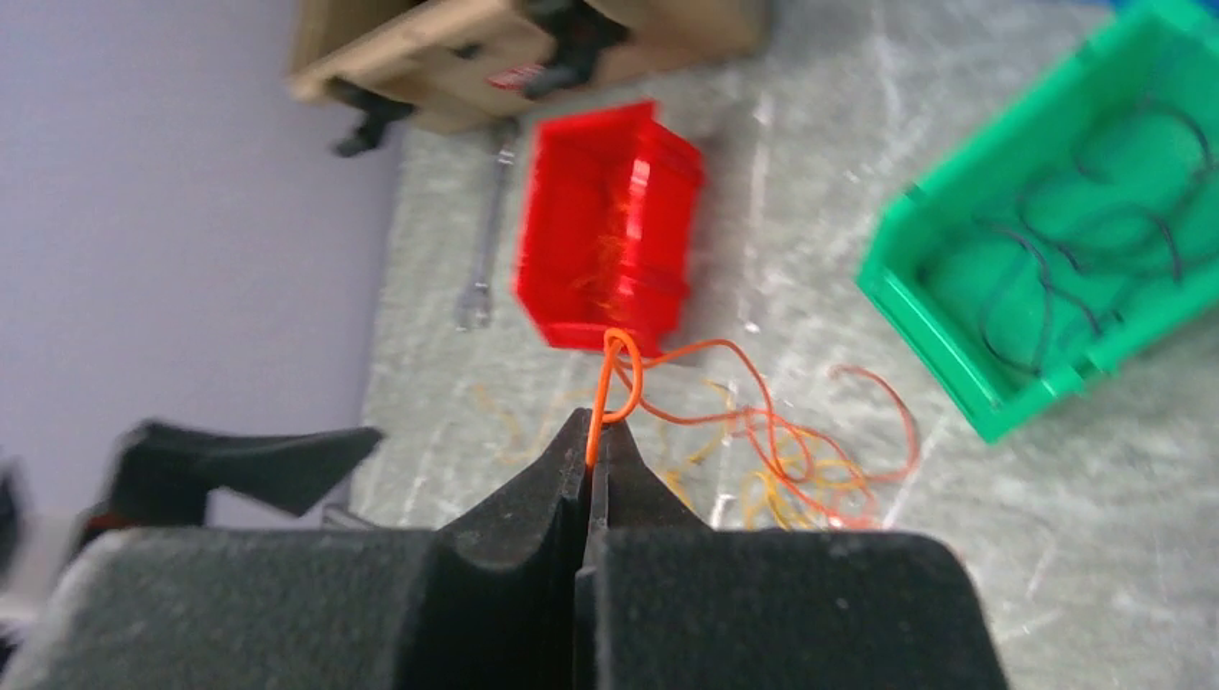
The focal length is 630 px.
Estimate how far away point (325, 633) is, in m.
0.030
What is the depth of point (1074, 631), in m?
0.313
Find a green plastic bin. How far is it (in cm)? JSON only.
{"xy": [1042, 259], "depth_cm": 33.8}
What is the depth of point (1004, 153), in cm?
30.7
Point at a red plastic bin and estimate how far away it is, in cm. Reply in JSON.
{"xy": [615, 173], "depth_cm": 54.7}
